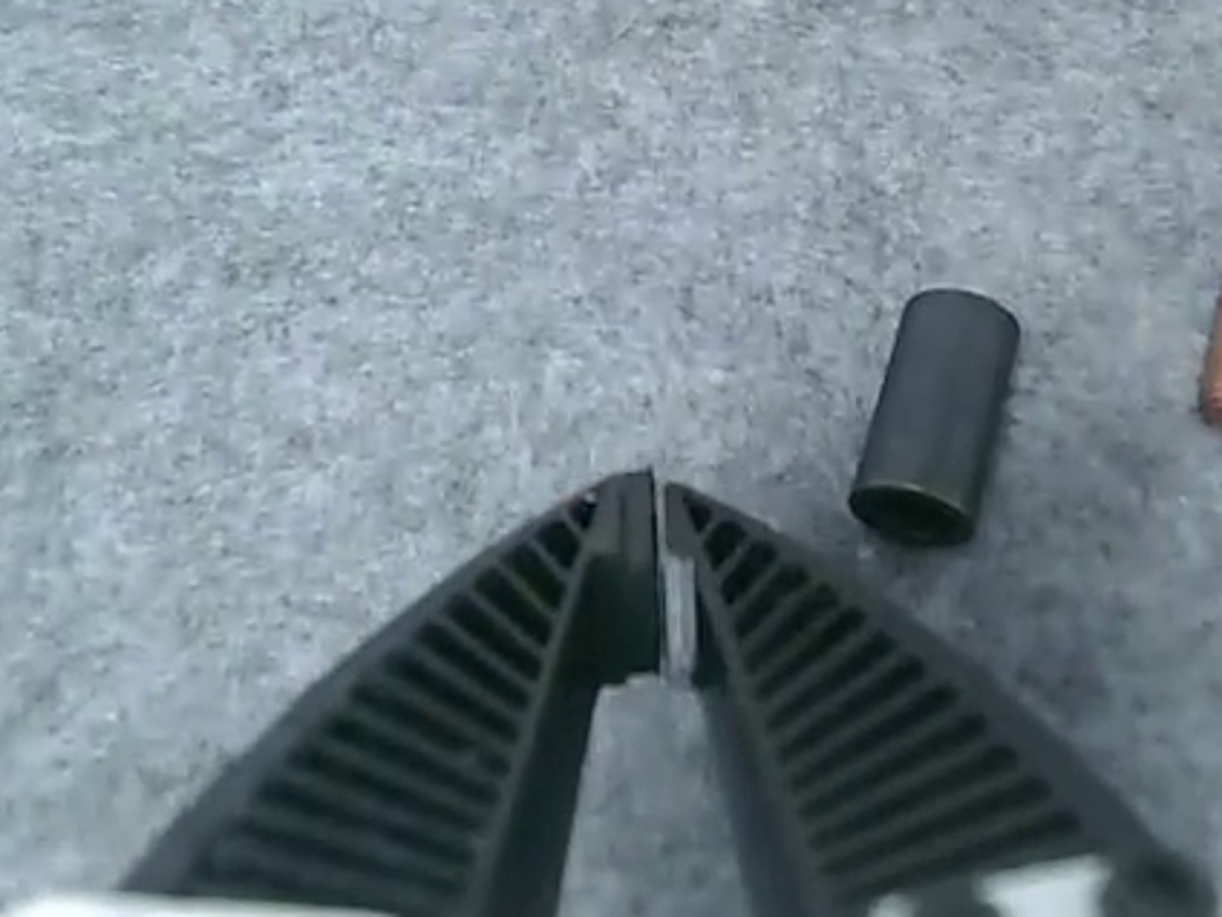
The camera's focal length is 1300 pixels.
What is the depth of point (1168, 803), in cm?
16.9
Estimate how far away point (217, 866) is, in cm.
7.9
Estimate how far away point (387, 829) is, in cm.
8.4
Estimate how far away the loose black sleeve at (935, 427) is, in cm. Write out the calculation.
Actual size ≈ 3.8 cm
Edge pixels: (902, 544), (974, 291)
Size in the image = sqrt((974 - 902)^2 + (544 - 291)^2) = 263 px
Distance from the camera = focal length * actual size / size in the image = 1300 * 3.8 / 263 = 18.8 cm
